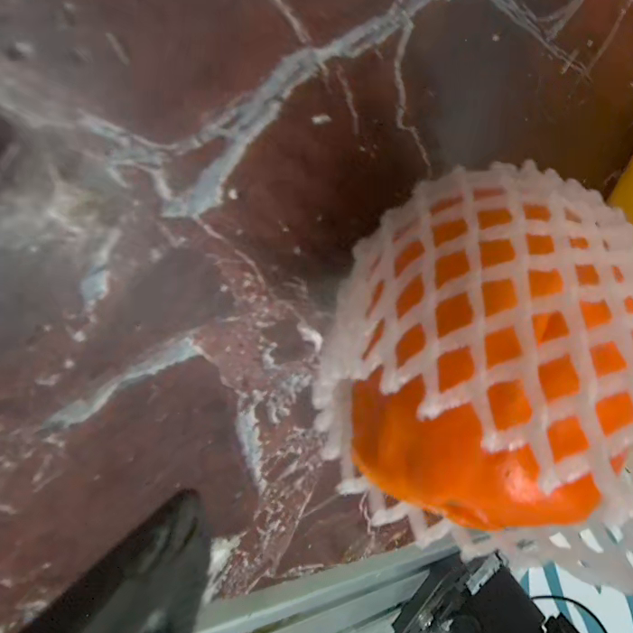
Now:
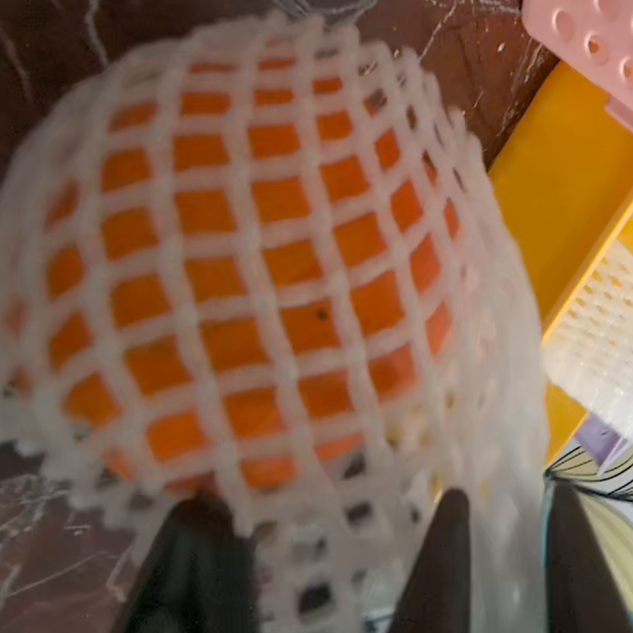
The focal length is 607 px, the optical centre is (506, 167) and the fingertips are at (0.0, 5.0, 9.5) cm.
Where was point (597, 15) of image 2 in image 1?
out of view
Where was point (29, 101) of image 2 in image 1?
[356, 136]
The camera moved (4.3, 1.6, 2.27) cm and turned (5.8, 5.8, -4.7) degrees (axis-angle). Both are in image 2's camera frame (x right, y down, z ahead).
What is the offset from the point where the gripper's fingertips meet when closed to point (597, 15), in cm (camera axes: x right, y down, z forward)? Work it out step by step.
Same point in image 1: out of view, so can't triangulate
Depth by eye ≈ 18.4 cm
Right of the camera ≈ 2.7 cm
Down from the camera ≈ -4.3 cm
From the fingertips = (right, down, depth) - fingertips = (2.7, -4.3, 18.4) - (0.0, 5.0, 9.5) = (2.7, -9.3, 8.9) cm
Would closing now pinch that exact spot? no
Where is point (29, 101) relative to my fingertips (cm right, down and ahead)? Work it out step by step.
Same point in image 1: (356, 136)
Lens distortion: small
Corrected for the turn = (356, 136) rotated by (-5.8, -5.8, 4.7) degrees = (290, 182)
Disparity in x = 290 - 29 = 261 px
Pixels from centre = 290 - 506 = -216 px
Depth = (focal length * move right - pixels from centre * move ahead) / disparity = (607 * 4.3 - (-216) * 2.27) / 261 = (2610.1 - (-490.32)) / 261 = 3100.42 / 261 = 11.9 cm
Right of the camera = (x - centre x) * depth / focal length = (29 - 506) * 11.9 / 607 = -9.4 cm
Down from the camera = (y - centre y) * depth / focal length = (101 - 167) * 11.9 / 607 = -1.3 cm
From the fingertips = (right, down, depth) - fingertips = (-9.4, -1.3, 11.9) - (0.0, 5.0, 9.5) = (-9.4, -6.3, 2.4) cm
Would closing now pinch that exact spot? no
